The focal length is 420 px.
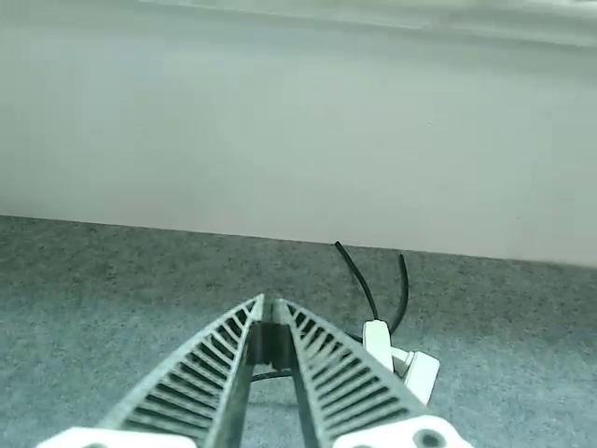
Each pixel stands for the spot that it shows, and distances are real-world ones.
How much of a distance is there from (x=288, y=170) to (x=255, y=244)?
3.93 inches

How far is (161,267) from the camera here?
42.7 cm

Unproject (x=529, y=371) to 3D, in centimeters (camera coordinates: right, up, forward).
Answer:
(19.1, -12.8, 36.9)

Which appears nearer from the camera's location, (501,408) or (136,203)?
(501,408)

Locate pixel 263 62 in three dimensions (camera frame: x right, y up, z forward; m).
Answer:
(-0.037, 0.128, 0.332)

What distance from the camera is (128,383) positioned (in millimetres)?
338

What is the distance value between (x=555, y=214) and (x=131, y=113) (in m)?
0.413

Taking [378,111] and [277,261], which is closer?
[378,111]

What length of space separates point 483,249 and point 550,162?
11.8 cm

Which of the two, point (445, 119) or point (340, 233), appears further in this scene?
point (340, 233)

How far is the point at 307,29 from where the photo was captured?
31.2cm

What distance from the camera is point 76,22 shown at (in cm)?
31.9

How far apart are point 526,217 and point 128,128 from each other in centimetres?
39.3

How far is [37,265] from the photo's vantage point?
1.373 ft

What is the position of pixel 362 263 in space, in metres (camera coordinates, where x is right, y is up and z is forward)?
(0.056, -0.041, 0.448)

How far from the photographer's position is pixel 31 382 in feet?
1.090

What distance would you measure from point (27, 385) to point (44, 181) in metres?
0.205

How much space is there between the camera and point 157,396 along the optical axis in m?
0.081

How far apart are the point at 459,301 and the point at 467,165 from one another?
0.442ft

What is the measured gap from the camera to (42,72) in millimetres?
350

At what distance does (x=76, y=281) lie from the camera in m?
0.407
